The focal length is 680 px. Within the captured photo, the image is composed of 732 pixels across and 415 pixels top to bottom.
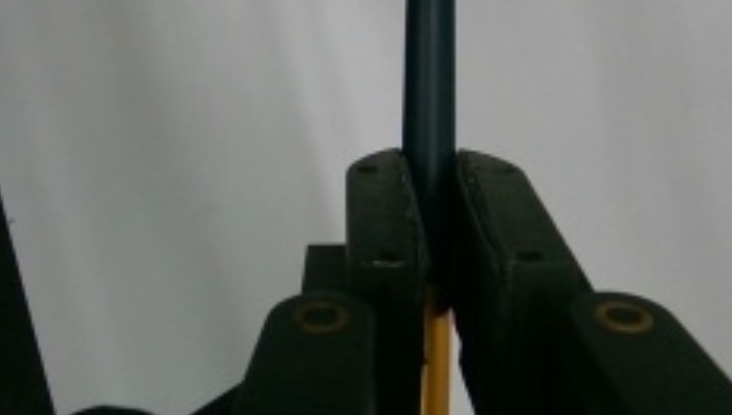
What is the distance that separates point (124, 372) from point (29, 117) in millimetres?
98

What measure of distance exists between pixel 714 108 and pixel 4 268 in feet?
1.015

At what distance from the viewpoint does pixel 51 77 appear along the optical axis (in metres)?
0.245

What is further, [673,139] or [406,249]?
[673,139]

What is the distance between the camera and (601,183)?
247 mm

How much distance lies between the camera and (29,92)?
244mm

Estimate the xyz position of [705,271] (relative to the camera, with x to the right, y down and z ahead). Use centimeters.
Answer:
(12.3, 2.3, 24.8)

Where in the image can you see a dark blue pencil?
[428, 26]

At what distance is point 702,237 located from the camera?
0.248 metres

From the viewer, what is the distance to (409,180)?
0.292 feet

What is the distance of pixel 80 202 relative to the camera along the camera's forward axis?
0.246 m

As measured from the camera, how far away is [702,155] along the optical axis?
247mm

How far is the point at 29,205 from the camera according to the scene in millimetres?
246

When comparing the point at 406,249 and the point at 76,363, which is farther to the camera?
the point at 76,363

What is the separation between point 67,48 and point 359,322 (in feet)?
0.720

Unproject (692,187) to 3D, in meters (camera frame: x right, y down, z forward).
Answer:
(0.119, -0.008, 0.247)

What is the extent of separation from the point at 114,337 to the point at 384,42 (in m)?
0.144

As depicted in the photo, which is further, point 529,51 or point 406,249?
point 529,51
